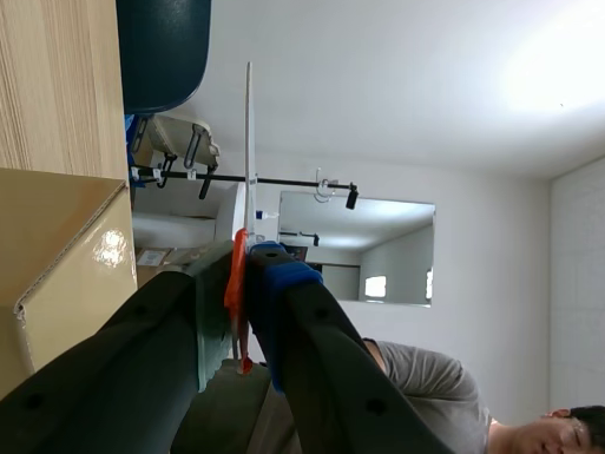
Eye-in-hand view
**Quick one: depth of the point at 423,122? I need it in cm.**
205.3

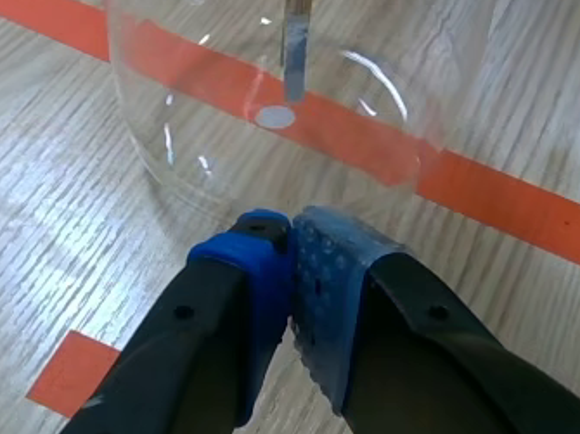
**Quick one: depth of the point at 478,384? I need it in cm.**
9.1

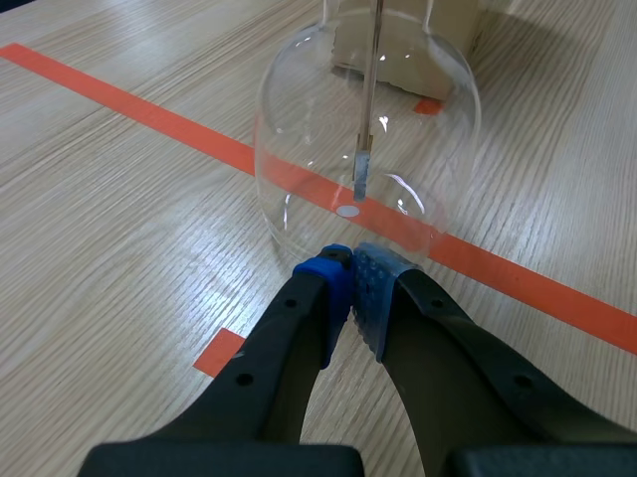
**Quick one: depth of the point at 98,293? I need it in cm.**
17.4

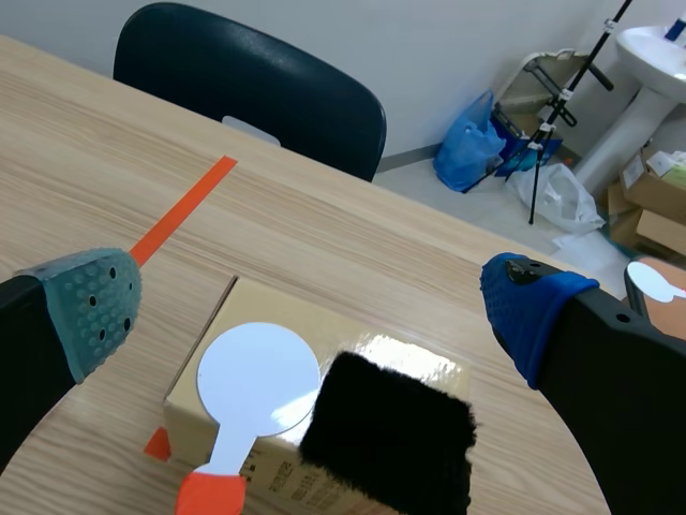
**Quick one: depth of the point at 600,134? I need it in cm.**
211.0

